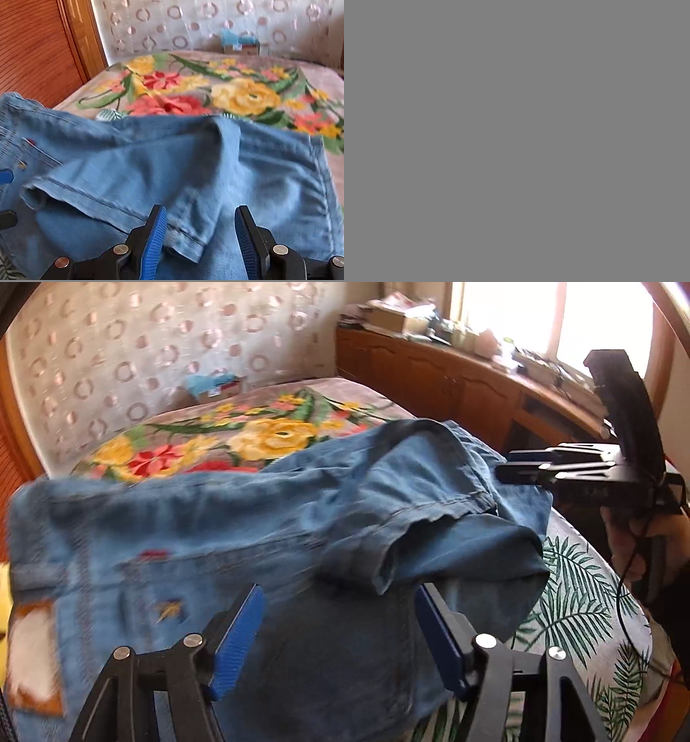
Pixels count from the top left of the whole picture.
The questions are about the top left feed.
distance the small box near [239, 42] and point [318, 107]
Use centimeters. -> Estimated: 107.7 cm.
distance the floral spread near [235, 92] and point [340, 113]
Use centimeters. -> Estimated: 46.4 cm.
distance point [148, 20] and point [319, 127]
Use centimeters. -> Estimated: 176.8 cm.
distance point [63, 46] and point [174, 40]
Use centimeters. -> Estimated: 109.3 cm.
